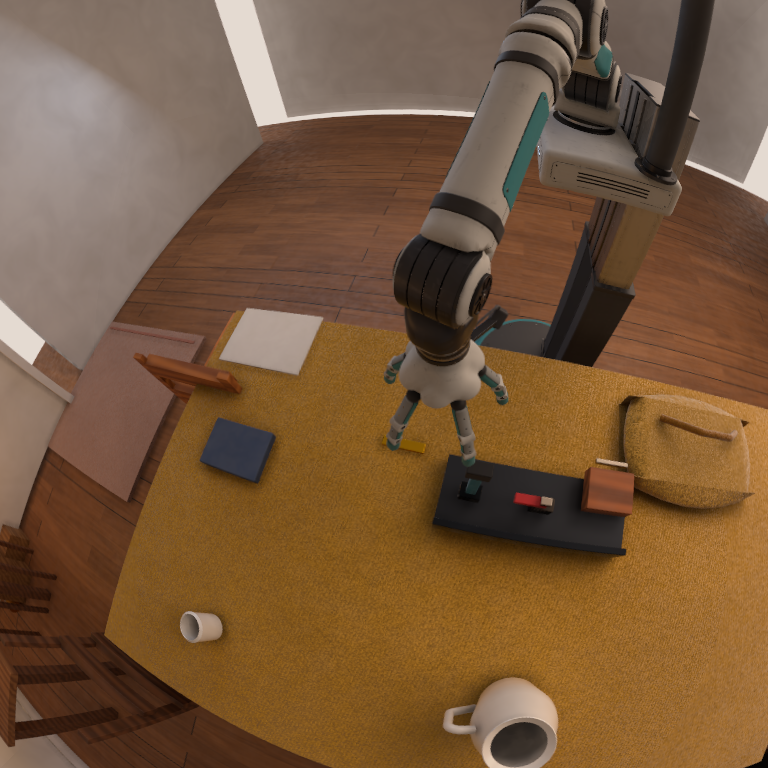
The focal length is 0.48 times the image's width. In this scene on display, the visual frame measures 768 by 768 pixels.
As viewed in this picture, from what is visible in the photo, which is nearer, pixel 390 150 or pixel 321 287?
pixel 321 287

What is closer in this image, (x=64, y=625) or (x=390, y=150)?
(x=64, y=625)

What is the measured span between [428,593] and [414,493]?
0.22 meters

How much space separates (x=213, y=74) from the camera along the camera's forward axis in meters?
2.49

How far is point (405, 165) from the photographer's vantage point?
9.357ft

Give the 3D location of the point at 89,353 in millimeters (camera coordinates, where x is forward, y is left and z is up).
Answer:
(2243, 2293, 237)

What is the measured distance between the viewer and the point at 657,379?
1.62 metres

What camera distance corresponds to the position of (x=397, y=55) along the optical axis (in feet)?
9.83

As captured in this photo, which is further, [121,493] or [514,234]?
[514,234]

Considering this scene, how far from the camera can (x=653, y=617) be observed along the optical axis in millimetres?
554

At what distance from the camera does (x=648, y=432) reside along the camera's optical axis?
27.89 inches

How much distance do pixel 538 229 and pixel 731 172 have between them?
3554mm

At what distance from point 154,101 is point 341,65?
91.09 inches

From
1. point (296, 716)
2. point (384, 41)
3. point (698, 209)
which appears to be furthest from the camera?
point (384, 41)

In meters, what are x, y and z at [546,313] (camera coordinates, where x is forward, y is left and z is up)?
(1.905, -0.906, 0.393)

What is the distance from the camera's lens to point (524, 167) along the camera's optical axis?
10.83 inches

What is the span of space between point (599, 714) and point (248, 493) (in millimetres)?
975

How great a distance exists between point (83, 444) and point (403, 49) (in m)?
4.76

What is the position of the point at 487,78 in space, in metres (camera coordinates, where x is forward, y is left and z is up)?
(2.992, -1.139, 3.363)

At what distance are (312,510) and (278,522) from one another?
0.09 metres

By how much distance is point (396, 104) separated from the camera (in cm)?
358.7

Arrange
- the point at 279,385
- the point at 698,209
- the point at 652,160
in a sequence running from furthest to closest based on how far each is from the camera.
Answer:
the point at 698,209
the point at 279,385
the point at 652,160

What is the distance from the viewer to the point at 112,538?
155.5 cm
